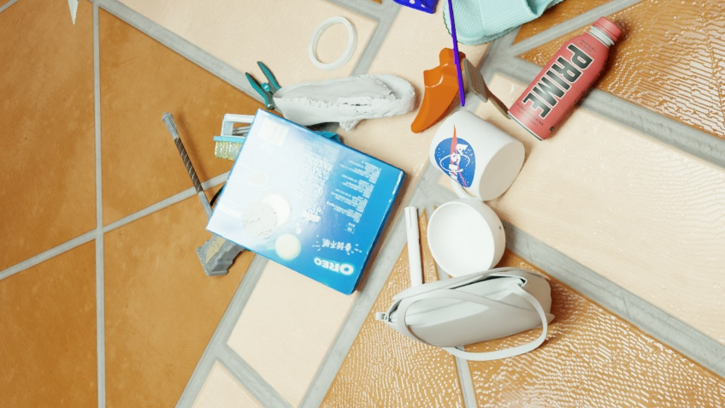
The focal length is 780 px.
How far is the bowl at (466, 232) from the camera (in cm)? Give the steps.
Edges: (427, 237), (505, 237)
Real size ≈ 10.4 cm
Size in the image = 505 − 427 = 78 px
Depth = focal length × real size / size in the image = 780 × 10.4 / 78 = 104.0 cm
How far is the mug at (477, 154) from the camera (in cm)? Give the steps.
Edges: (435, 133), (513, 182)
Real size ≈ 12.5 cm
Size in the image = √((513 − 435)² + (182 − 133)²) = 92 px
Depth = focal length × real size / size in the image = 780 × 12.5 / 92 = 106.0 cm
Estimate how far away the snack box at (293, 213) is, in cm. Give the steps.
Edges: (231, 169), (379, 236)
Real size ≈ 23.9 cm
Size in the image = √((379 − 231)² + (236 − 169)²) = 162 px
Depth = focal length × real size / size in the image = 780 × 23.9 / 162 = 115.1 cm
